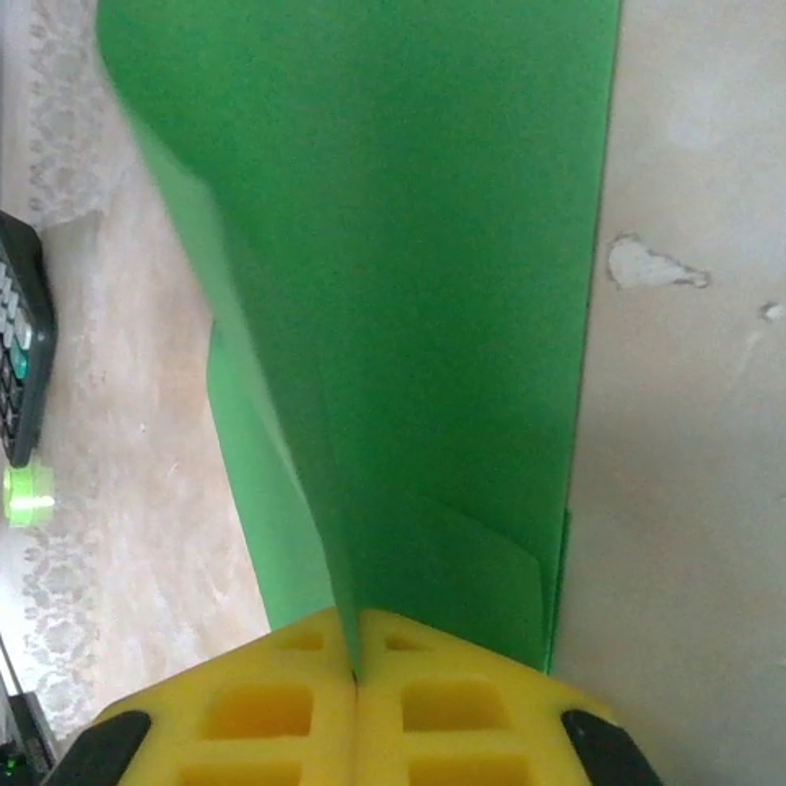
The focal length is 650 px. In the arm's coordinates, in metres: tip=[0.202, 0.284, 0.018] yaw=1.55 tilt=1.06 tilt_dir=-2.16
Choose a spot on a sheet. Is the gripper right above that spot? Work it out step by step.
Sheet: at (398, 244)
Spot straight below the gripper: (417, 628)
Error right in the image: about 0.000 m
Error up in the image: about 0.060 m
Image right, in the arm's axes = (cos(yaw), sin(yaw)) = (cos(1.55), sin(1.55)) = (0.021, 1.000)
Image up, in the arm's axes = (-sin(yaw), cos(yaw)) = (-1.000, 0.021)
Move = error right * image right + error up * image up = 0.000 * (0.021, 1.000) + 0.060 * (-1.000, 0.021) = (-0.060, 0.001) m
Target = tip + move = (0.202, 0.284) + (-0.060, 0.001) = (0.142, 0.285) m
Distance to move = sqrt((-0.060)^2 + 0.001^2) = 0.060 m
Lined up (within 0.02 m)? 0.060 >= 0.02, so no
